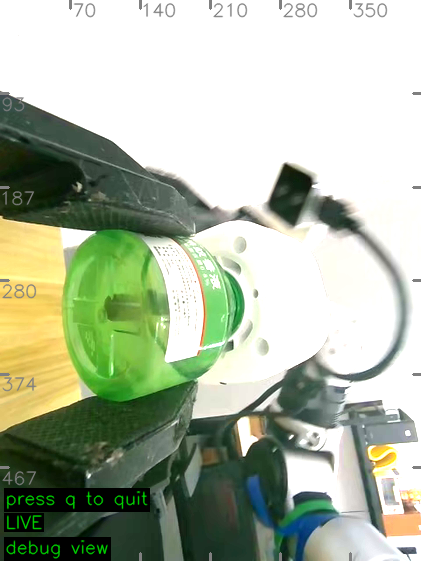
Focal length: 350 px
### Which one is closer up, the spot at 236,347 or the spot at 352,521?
The spot at 236,347.

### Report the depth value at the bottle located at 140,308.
~72 millimeters.

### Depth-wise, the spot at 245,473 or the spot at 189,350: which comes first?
The spot at 189,350.

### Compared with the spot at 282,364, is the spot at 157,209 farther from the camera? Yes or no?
No.

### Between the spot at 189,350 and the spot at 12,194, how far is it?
~46 millimeters.

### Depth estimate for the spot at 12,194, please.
~63 millimeters.

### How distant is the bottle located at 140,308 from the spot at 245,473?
~311 millimeters.

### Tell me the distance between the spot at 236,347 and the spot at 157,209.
~52 millimeters.

